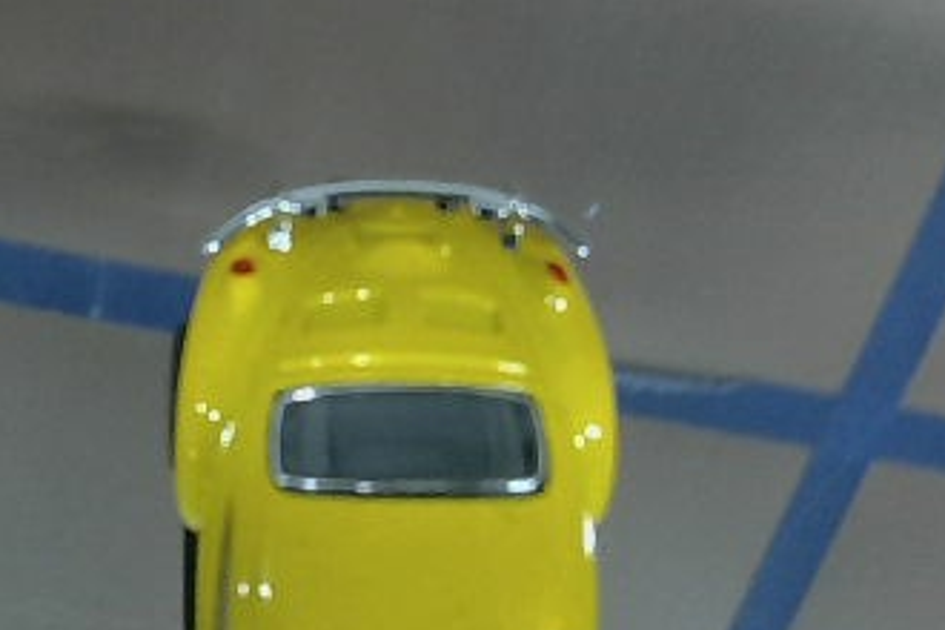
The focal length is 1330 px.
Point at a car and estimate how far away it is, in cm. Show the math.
Location: (393, 382)
Edge pixels: (193, 579), (597, 579)
Size in pixels = 597 - 193 = 404 px
Physical size ≈ 3.9 cm
Distance = focal length * physical size / size in pixels = 1330 * 3.9 / 404 = 12.8 cm
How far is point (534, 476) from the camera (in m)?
0.127
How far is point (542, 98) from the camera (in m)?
0.184
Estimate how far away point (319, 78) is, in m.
0.181
